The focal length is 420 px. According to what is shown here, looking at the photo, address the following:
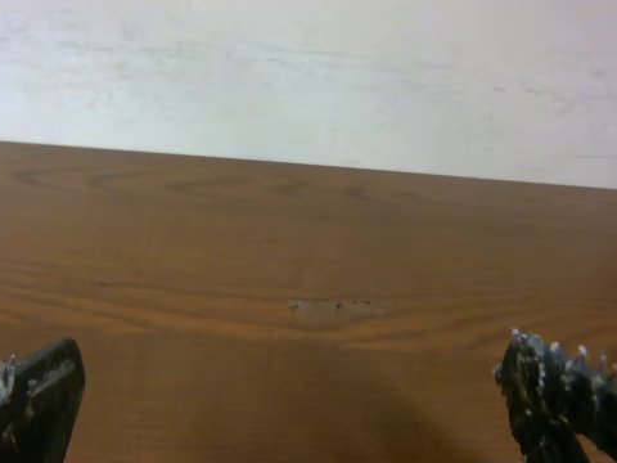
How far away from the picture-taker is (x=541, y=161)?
57.7 centimetres

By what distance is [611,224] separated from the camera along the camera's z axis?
525 millimetres

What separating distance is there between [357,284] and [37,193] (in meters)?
0.377

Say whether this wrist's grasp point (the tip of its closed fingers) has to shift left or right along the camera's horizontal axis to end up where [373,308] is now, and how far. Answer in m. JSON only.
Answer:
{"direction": "right", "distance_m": 0.060}

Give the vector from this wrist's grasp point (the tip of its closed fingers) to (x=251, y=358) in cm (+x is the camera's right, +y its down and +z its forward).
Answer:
(-3.6, 5.7, 20.5)

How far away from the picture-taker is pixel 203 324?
0.323 metres

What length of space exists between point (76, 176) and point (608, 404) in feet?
1.831

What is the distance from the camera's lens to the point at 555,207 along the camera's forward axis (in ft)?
1.798

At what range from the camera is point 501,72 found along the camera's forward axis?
1.696ft

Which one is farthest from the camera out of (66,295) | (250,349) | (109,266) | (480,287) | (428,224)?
(428,224)

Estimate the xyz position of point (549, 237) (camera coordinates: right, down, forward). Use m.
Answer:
(0.271, 0.006, 0.484)

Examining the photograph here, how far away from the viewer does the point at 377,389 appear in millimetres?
290

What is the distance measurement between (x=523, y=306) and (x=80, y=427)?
0.360m

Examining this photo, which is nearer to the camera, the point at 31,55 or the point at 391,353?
the point at 391,353

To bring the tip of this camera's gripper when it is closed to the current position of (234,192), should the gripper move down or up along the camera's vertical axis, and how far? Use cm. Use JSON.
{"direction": "up", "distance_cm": 8.2}

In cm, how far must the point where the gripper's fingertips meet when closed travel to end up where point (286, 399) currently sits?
19.7

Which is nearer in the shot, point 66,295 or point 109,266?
point 66,295

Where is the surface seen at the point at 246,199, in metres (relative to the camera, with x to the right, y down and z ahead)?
(-0.074, -0.037, 0.492)

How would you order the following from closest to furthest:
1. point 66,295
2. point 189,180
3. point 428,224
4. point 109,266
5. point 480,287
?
point 66,295, point 109,266, point 480,287, point 428,224, point 189,180

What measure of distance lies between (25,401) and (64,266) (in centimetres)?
33.7

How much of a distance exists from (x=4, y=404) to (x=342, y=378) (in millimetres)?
251

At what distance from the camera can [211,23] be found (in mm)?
491

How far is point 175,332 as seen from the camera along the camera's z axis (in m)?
0.313

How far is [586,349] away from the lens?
34.4 centimetres

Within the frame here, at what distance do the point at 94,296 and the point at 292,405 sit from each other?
18.9 centimetres

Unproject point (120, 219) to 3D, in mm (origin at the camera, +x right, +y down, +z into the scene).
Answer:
(-201, -13, 433)

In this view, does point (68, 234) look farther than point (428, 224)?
No
